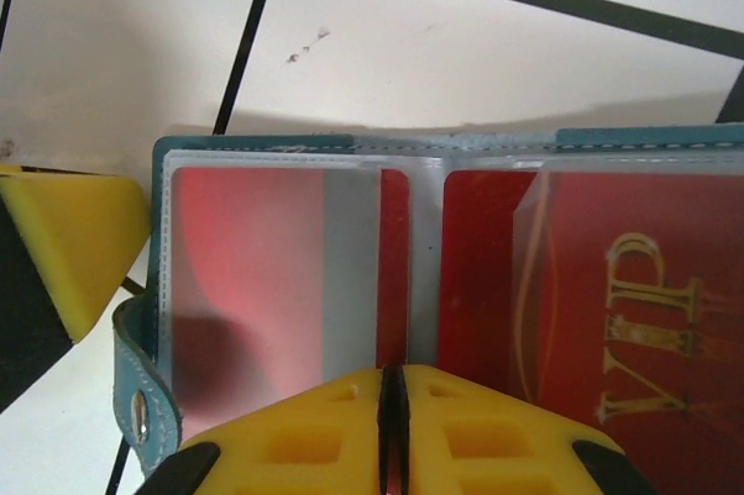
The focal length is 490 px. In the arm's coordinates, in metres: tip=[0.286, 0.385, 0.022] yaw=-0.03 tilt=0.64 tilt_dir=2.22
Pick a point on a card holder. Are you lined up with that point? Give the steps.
Card holder: pixel (630, 136)
Where the gripper would land if it went straight down: (411, 378)
Gap right in the image ≈ 0.042 m
Gap up in the image ≈ 0.045 m
Image right, in the arm's axes = (cos(yaw), sin(yaw)) = (cos(-0.03), sin(-0.03)) = (1.000, -0.030)
Image up, in the arm's axes = (-sin(yaw), cos(yaw)) = (0.030, 1.000)
Move = gap right * image right + gap up * image up = 0.042 * (1.000, -0.030) + 0.045 * (0.030, 1.000) = (0.043, 0.044) m
Target = tip + move = (0.286, 0.385) + (0.043, 0.044) = (0.329, 0.429) m
Length of the move = sqrt(0.043^2 + 0.044^2) = 0.062 m
Lined up (within 0.02 m)? 0.062 >= 0.02, so no
